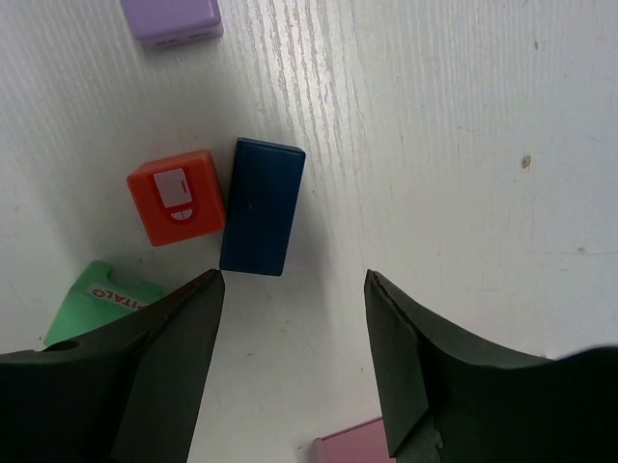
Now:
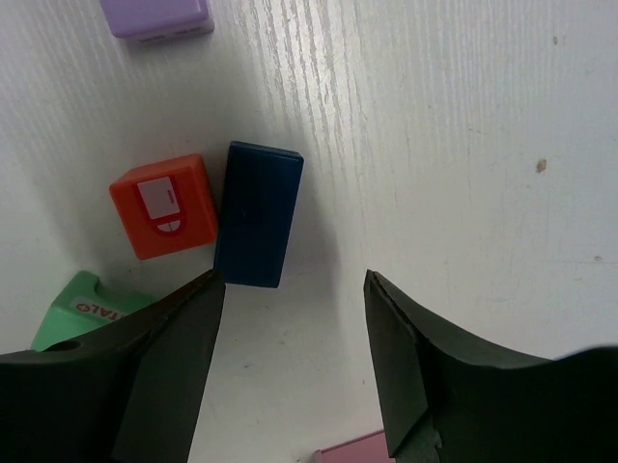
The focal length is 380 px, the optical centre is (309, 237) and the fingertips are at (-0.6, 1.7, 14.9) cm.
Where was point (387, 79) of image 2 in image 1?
[382, 81]
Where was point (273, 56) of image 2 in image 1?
[277, 59]
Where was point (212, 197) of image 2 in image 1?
[220, 190]
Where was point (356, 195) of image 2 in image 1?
[354, 189]
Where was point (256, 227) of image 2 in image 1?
[261, 218]
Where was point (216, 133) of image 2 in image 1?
[223, 130]
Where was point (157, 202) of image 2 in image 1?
[171, 191]
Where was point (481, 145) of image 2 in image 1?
[470, 142]
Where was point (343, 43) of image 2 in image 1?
[341, 47]
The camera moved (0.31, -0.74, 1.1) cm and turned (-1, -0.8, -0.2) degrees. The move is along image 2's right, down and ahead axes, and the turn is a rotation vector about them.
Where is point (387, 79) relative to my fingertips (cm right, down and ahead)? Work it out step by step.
In image 1: (382, 81)
Lens distortion: small
Corrected for the turn = (382, 81) rotated by (1, 0.8, 0.2) degrees = (389, 73)
Disparity in y = 73 - 79 = -6 px, too small to triangulate
Estimated depth: about 15.7 cm
Right of the camera = (x - centre x) * depth / focal length = (387 - 309) * 15.7 / 380 = 3.2 cm
Down from the camera = (y - centre y) * depth / focal length = (79 - 237) * 15.7 / 380 = -6.5 cm
Offset = (right, down, depth) - fingertips = (3.2, -6.5, 15.7) - (-0.6, 1.7, 14.9) = (3.8, -8.2, 0.8) cm
Between the fingers? no
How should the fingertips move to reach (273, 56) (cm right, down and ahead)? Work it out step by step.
In image 1: (277, 59)
Lens distortion: small
Corrected for the turn = (277, 59) rotated by (1, 0.8, 0.2) degrees = (283, 51)
Disparity in x = 283 - 273 = 10 px
Pixels from centre = 283 - 309 = -26 px
Depth = (focal length * move right - pixels from centre * move ahead) / disparity = (380 * 0.31 - (-26) * 1.1) / 10 = (117.8 - (-28.6)) / 10 = 146.4 / 10 = 14.6 cm
Right of the camera = (x - centre x) * depth / focal length = (273 - 309) * 14.6 / 380 = -1.4 cm
Down from the camera = (y - centre y) * depth / focal length = (56 - 237) * 14.6 / 380 = -7.0 cm
Offset = (right, down, depth) - fingertips = (-1.4, -7.0, 14.6) - (-0.6, 1.7, 14.9) = (-0.8, -8.7, -0.3) cm
Between the fingers? no
